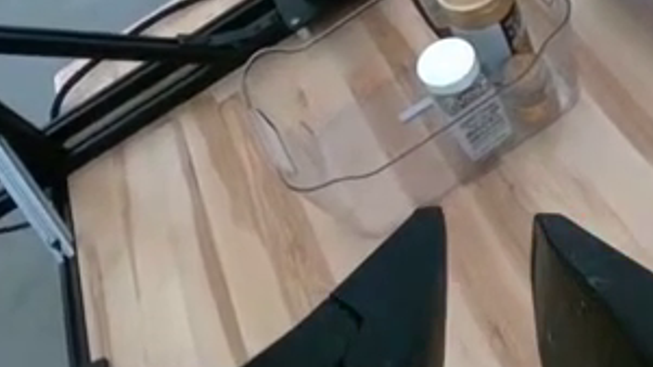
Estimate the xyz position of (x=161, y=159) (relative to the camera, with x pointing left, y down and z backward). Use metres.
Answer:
(0.170, -0.027, -0.775)

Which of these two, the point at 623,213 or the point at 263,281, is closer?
the point at 623,213

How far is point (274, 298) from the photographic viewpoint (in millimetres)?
622

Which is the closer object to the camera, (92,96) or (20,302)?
(92,96)

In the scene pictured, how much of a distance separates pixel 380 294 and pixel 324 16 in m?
0.705

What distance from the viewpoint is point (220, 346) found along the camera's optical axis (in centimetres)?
62.5

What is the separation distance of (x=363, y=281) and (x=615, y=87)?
54.6 centimetres

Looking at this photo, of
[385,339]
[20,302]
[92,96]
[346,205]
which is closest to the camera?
[385,339]

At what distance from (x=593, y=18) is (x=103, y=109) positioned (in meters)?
0.548

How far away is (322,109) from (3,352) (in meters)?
1.621

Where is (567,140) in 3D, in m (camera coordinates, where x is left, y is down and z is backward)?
(-0.200, -0.035, -0.562)

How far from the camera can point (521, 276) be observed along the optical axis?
1.728ft

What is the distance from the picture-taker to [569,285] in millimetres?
83

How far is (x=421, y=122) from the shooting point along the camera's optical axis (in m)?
0.638

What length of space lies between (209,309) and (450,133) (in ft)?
0.879

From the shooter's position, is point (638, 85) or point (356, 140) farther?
point (356, 140)

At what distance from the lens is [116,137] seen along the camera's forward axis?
2.686ft

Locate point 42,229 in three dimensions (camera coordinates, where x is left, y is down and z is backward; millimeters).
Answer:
(281, 43, -760)

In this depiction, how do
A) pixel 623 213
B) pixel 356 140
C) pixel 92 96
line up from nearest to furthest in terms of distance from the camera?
pixel 623 213
pixel 356 140
pixel 92 96

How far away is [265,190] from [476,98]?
246 mm

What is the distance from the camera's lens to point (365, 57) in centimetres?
71.2

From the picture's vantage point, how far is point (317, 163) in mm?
672

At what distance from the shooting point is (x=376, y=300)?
7.6 cm
